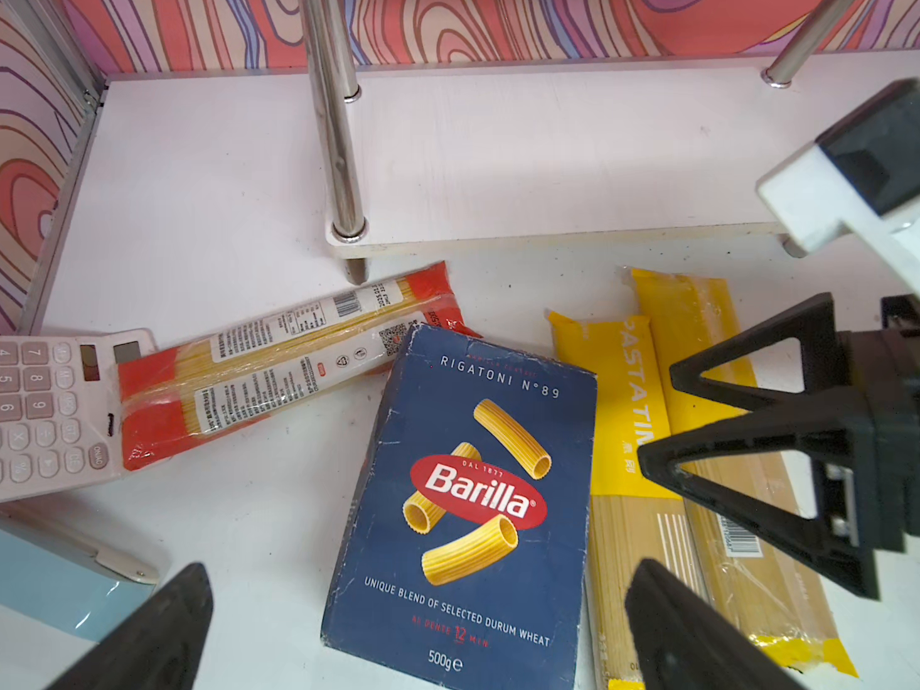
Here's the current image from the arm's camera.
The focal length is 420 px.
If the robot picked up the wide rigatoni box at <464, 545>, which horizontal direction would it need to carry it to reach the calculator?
Left

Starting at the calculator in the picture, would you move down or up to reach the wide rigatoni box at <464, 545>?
Down

